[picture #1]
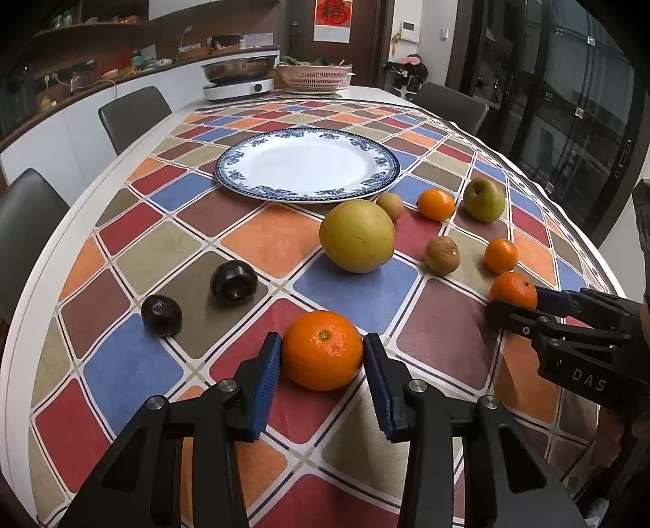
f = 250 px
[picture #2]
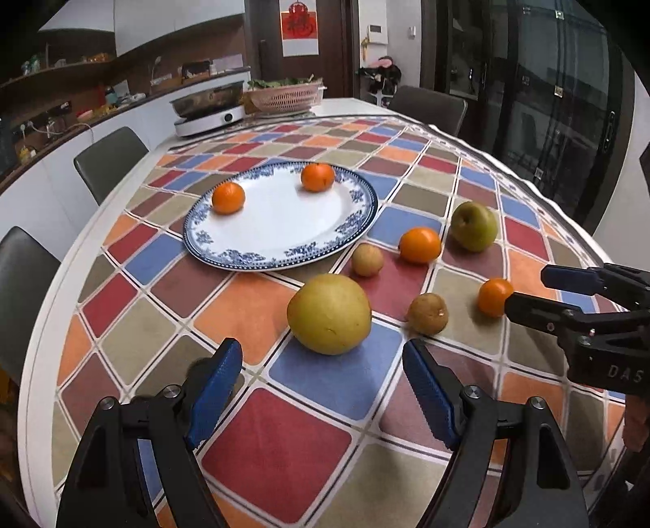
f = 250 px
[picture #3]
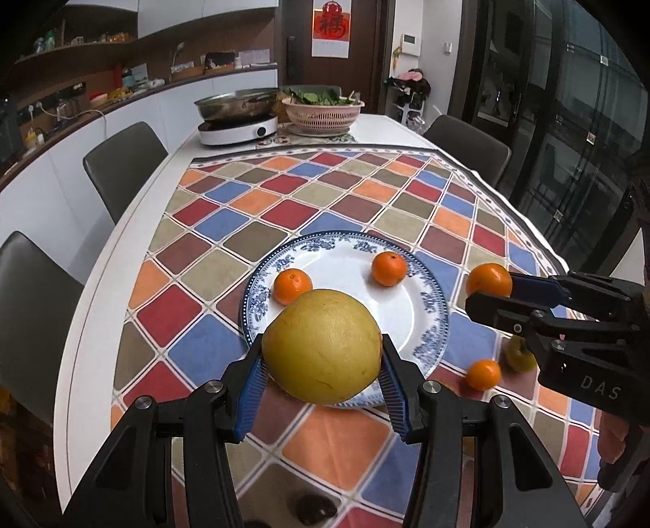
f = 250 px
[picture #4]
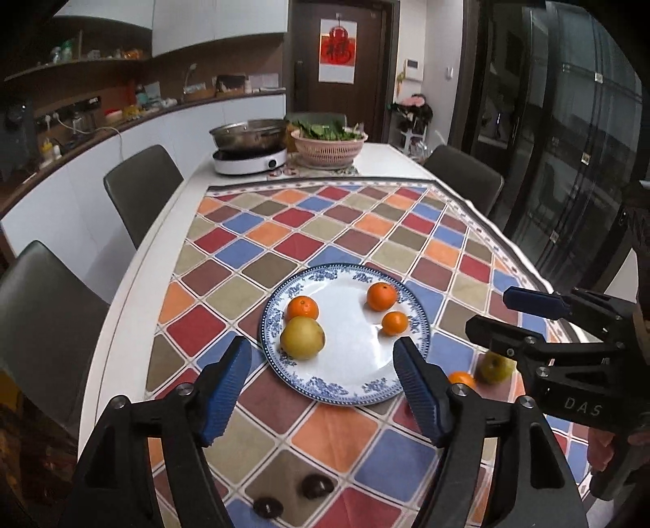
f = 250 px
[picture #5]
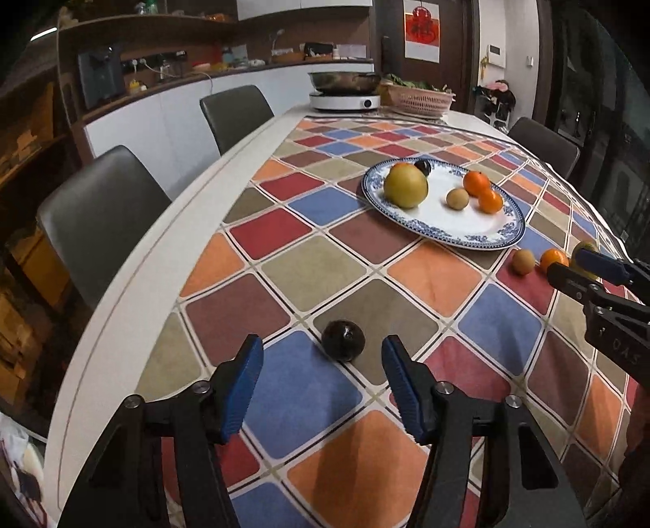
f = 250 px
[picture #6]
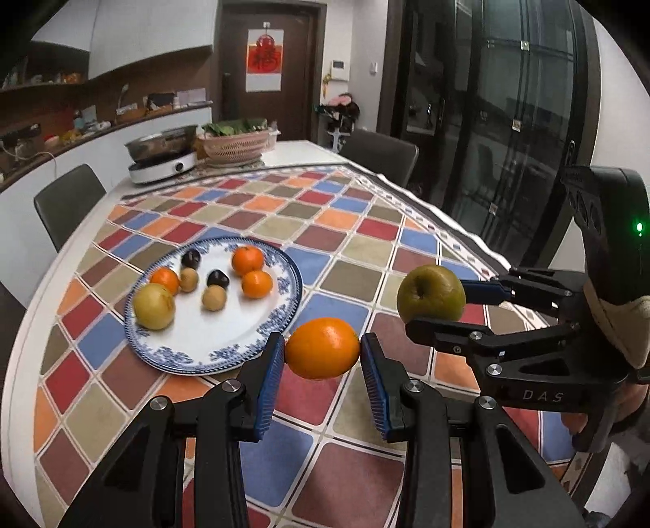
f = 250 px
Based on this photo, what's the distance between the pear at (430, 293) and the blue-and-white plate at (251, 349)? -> 6.2in
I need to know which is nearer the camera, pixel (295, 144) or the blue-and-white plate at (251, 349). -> The blue-and-white plate at (251, 349)
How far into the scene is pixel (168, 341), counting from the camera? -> 8.4in
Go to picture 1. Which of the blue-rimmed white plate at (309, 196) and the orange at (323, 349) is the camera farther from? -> The blue-rimmed white plate
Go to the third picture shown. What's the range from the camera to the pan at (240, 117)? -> 22.1in
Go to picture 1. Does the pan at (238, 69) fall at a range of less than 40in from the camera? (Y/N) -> Y
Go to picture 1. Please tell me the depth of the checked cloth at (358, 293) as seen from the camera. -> 6.5in
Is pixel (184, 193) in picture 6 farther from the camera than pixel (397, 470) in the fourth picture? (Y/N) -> Y
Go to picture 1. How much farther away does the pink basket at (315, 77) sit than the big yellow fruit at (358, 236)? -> 17.6in
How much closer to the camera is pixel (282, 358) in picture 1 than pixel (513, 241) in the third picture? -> 10.2in
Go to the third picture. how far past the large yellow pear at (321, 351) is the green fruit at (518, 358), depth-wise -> 4.5in
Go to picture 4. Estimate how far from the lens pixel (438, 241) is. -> 18.9in
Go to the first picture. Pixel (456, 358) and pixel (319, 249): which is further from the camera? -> Pixel (319, 249)
